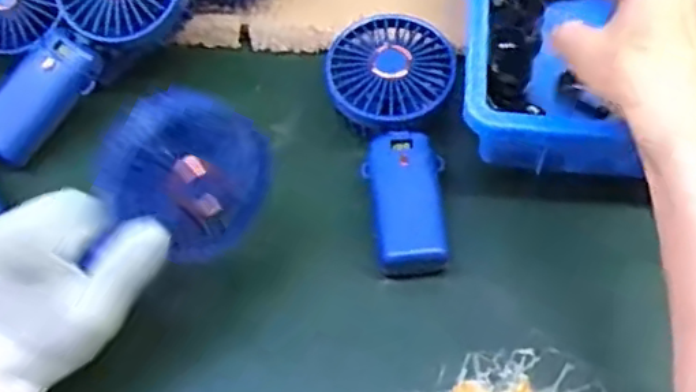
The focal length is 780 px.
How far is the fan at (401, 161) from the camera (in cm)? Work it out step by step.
Opposite edges: (390, 14), (390, 277)
True span ≈ 17.4 cm
Span in pixels = 277 - 14 = 263 px
Distance = focal length × true span / span in pixels = 780 × 17.4 / 263 = 51.6 cm
